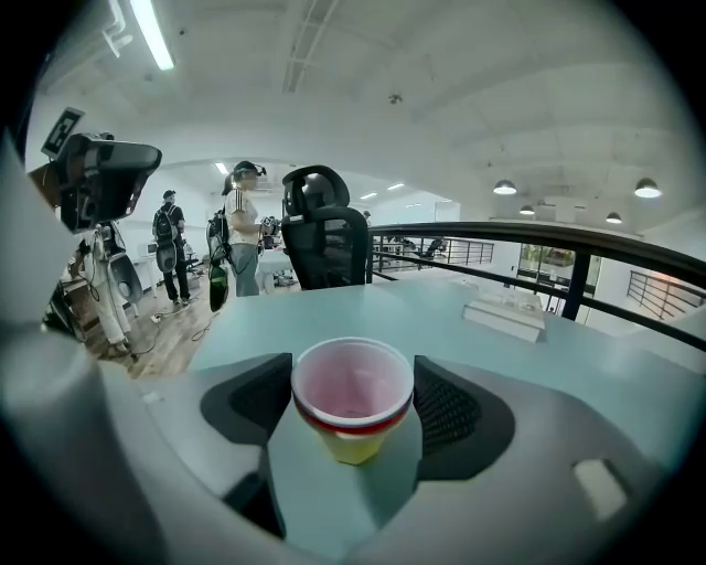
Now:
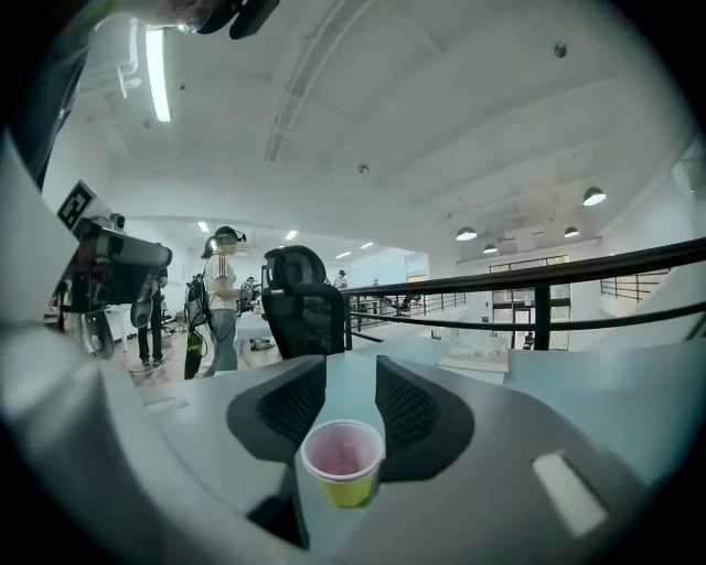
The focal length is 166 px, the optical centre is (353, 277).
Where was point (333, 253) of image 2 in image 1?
[358, 193]
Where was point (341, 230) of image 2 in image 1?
[368, 166]
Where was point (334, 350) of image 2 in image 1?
[354, 282]
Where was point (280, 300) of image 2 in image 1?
[300, 230]
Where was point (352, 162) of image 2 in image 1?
[383, 92]
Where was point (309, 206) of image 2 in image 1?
[333, 140]
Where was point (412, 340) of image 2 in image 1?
[438, 283]
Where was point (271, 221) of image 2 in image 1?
[292, 156]
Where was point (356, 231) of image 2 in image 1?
[385, 169]
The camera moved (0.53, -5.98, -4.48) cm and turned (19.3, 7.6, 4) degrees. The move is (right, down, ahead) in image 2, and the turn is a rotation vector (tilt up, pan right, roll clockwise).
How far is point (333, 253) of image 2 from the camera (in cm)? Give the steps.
Match in image 1: (358, 193)
Lens distortion: small
Without the rotation = (358, 193) rotated by (-19.3, -7.6, -4) degrees = (333, 255)
Disparity in y = 255 − 253 = 2 px, too small to triangulate
Estimated depth ≈ 584.6 cm
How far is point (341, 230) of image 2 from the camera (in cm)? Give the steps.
Match in image 1: (368, 166)
Lens distortion: too large to triangulate
Estimated depth ≈ 366.9 cm
